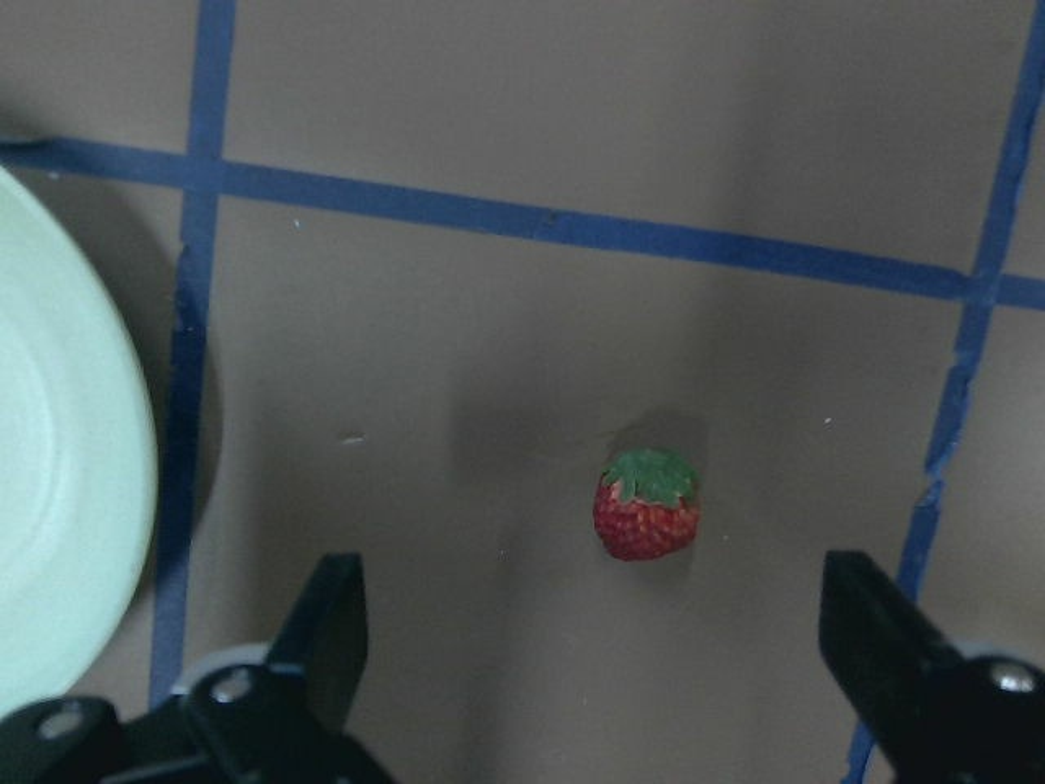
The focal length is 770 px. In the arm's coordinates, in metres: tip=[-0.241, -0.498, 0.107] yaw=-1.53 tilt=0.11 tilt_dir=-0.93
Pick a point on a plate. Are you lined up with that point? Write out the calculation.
Plate: pixel (77, 440)
Spot straight below the gripper: (555, 475)
Offset right in the picture ~ -0.136 m
Offset up in the picture ~ 0.019 m
Picture right, in the arm's axes = (cos(yaw), sin(yaw)) = (cos(-1.53), sin(-1.53)) = (0.041, -0.999)
Picture up, in the arm's axes = (-sin(yaw), cos(yaw)) = (0.999, 0.041)
Move = offset right * picture right + offset up * picture up = -0.136 * (0.041, -0.999) + 0.019 * (0.999, 0.041) = (0.013, 0.137) m
Target = tip + move = (-0.241, -0.498) + (0.013, 0.137) = (-0.228, -0.361) m
Length of the move = sqrt(0.013**2 + 0.137**2) = 0.138 m
Lined up (within 0.02 m)? 0.138 >= 0.02, so no
